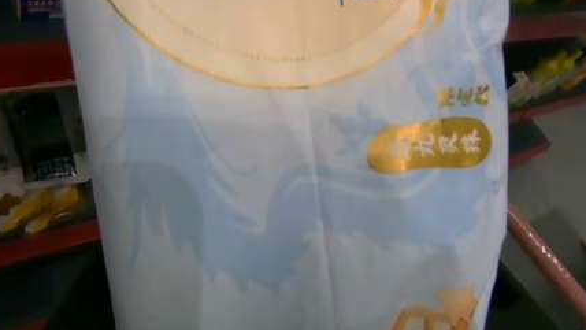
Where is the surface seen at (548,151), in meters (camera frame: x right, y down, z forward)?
(1.131, -0.056, 2.131)

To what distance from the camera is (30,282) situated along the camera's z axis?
3.003 ft

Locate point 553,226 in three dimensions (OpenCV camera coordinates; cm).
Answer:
(105.5, 25.6, 193.0)

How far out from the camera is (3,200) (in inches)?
23.01

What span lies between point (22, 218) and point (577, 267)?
2.006 metres

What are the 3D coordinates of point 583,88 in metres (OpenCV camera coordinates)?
(0.931, -0.244, 1.560)

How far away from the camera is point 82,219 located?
2.136 feet

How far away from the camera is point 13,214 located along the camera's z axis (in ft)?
1.950

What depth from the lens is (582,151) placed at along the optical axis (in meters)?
2.265

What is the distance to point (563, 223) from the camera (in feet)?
6.452

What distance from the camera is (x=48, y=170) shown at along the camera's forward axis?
0.590 meters

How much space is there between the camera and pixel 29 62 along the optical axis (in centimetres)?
32.6

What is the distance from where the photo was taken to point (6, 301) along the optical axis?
88.0 centimetres
